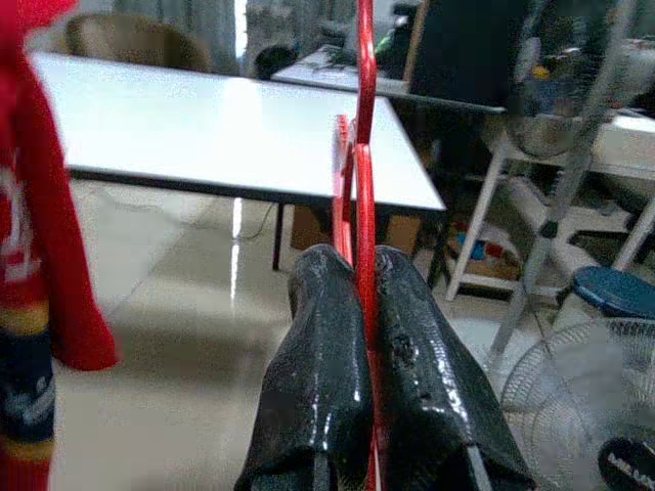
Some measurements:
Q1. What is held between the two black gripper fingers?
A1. A thin red object that looks like a clothes hanger is held between them.

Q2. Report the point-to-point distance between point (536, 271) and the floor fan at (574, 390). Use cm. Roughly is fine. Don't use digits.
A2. forty centimetres

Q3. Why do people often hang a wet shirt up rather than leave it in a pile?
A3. Hanging it lets air reach more of the fabric, so it dries faster and wrinkles less.

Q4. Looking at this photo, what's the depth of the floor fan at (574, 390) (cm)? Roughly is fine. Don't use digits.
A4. seventy centimetres

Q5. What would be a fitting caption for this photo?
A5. A robot gripper grasps a red hanger in a cluttered room with a white table.

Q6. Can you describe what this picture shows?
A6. Two black gripper fingers pinch a red hanger in front of a white-topped table, with red fabric on the left, a fan at the lower right and a shiny pale floor.

